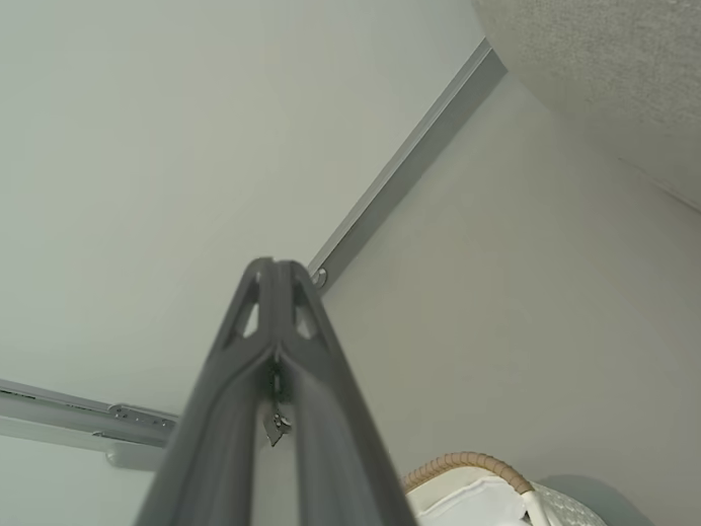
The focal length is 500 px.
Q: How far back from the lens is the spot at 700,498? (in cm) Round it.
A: The spot at 700,498 sits about 43cm away.
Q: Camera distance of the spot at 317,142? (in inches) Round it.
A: I'd say 27in.
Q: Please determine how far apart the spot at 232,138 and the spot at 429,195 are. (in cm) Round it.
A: I get 31cm.
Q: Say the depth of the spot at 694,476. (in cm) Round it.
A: The depth is 44cm.
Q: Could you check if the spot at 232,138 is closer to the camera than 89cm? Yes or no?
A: yes
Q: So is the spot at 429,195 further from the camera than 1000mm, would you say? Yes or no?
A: no
